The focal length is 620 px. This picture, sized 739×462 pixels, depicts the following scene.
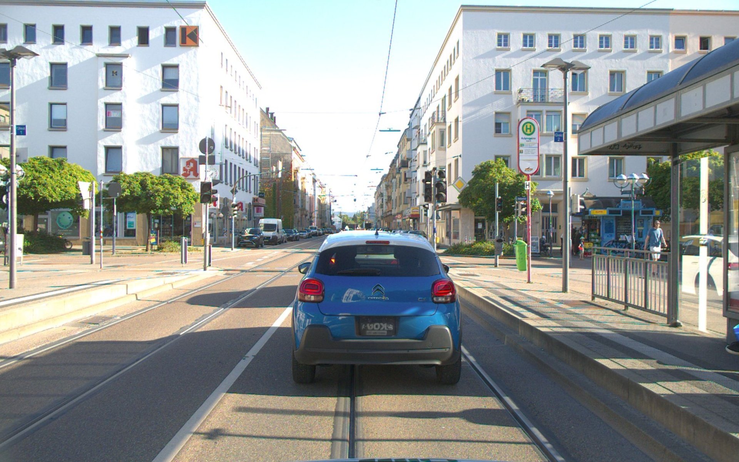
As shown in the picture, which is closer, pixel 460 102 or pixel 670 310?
pixel 670 310

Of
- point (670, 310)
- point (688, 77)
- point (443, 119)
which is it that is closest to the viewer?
point (688, 77)

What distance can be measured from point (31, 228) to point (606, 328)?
4918 centimetres

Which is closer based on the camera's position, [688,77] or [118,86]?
[688,77]

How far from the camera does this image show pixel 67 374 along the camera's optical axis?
21.6 feet

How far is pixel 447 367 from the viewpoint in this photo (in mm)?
6107

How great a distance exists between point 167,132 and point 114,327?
40648mm

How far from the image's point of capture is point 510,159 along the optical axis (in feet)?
159

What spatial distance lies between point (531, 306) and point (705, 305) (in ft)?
8.77

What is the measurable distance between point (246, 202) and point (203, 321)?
50.3 m

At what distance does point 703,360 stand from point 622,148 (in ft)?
11.3

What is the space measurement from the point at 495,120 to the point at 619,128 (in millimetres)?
42616

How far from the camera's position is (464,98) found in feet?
159

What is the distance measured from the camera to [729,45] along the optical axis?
18.3ft

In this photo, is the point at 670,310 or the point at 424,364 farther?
the point at 670,310

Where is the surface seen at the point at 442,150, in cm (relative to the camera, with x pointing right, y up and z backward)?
(614, 669, -5687)

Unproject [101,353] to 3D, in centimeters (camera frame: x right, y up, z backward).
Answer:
(-338, -148, -766)

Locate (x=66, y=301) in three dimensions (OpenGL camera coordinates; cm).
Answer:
(-517, -119, -1040)

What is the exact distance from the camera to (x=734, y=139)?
7.14 m

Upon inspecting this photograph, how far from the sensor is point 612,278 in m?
10.6

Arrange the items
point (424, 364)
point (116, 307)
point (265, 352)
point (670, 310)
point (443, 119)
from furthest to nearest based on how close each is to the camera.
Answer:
1. point (443, 119)
2. point (116, 307)
3. point (670, 310)
4. point (265, 352)
5. point (424, 364)

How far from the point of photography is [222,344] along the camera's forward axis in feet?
27.0

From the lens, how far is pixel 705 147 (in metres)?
7.86
